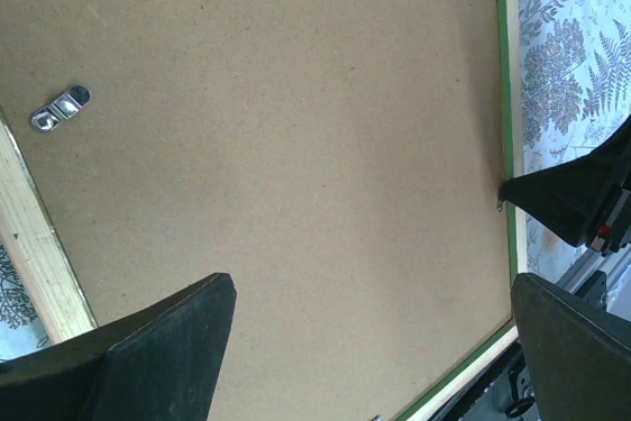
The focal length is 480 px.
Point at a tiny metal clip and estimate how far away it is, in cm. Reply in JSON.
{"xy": [73, 99], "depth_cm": 18.8}
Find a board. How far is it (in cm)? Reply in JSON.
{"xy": [279, 153], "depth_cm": 25.4}
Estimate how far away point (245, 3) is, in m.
0.227
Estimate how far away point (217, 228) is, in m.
0.239
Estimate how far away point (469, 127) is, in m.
0.354
